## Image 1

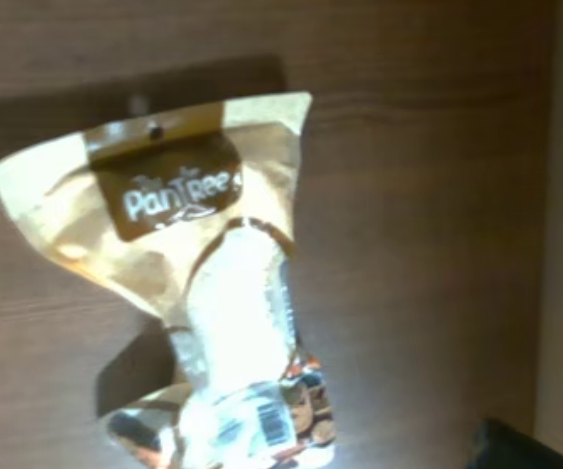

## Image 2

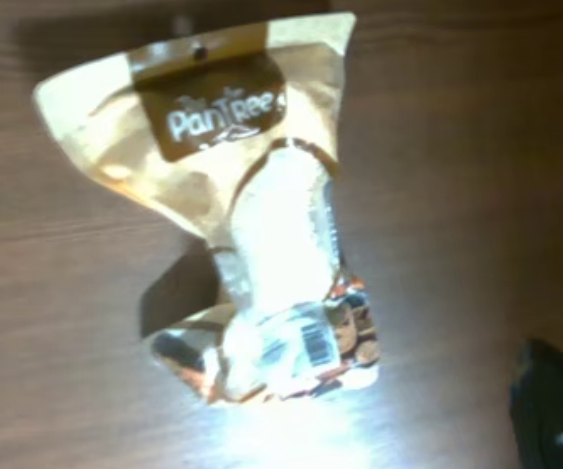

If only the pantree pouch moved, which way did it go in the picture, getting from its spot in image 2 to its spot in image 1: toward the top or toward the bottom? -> toward the bottom
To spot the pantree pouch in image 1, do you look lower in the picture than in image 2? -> yes
